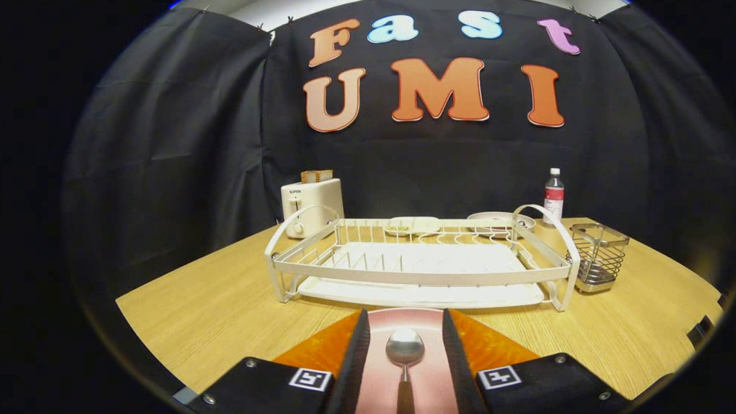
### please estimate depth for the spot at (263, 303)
31.2 cm

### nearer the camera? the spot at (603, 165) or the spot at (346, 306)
the spot at (346, 306)

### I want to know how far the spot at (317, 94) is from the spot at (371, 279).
90.8 cm

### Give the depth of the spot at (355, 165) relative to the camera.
88.1 cm

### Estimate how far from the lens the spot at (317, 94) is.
88.3 cm

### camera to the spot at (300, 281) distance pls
36.9 cm

